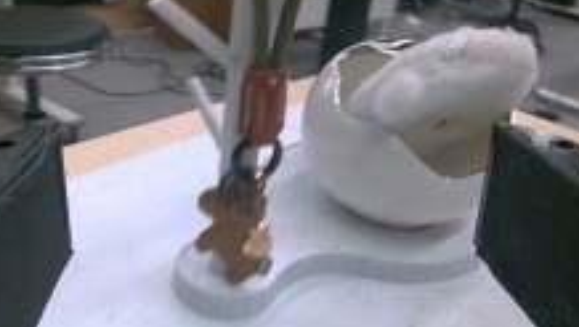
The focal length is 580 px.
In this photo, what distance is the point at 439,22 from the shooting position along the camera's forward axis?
12.325 feet

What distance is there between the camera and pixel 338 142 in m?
0.36

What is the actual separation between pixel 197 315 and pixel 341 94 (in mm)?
159

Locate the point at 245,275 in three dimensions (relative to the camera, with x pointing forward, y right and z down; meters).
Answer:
(0.318, -0.025, 0.061)

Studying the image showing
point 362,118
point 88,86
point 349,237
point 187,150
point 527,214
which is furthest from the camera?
point 88,86

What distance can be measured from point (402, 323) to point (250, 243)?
0.10 meters

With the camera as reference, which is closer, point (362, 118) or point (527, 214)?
point (527, 214)

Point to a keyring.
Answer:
(253, 168)

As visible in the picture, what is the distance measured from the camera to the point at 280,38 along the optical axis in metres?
0.26

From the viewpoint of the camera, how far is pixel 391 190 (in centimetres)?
35.2

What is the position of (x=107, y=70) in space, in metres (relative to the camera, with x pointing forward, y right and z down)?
(2.339, -0.763, -0.389)

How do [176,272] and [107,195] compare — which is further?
[107,195]

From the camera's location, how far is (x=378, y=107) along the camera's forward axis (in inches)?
13.10

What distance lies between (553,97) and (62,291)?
287.9cm

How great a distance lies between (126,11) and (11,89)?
103.4 cm

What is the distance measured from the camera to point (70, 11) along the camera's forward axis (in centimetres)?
118.8

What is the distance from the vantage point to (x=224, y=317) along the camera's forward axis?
30.8 centimetres

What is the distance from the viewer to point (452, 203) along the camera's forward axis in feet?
1.17
